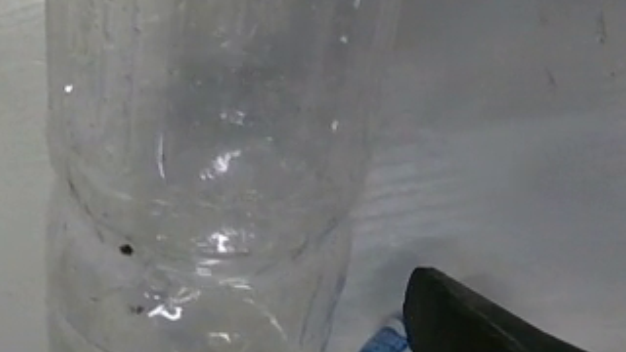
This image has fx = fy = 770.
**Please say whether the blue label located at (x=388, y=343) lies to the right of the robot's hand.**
Yes

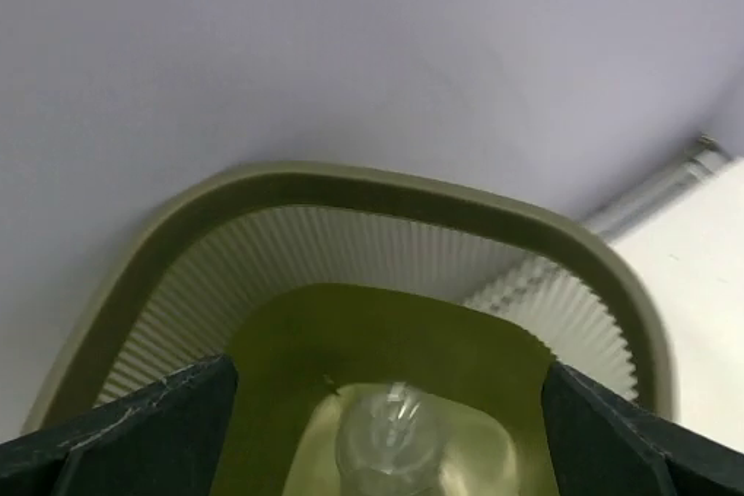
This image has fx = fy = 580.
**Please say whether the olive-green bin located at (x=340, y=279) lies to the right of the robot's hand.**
No

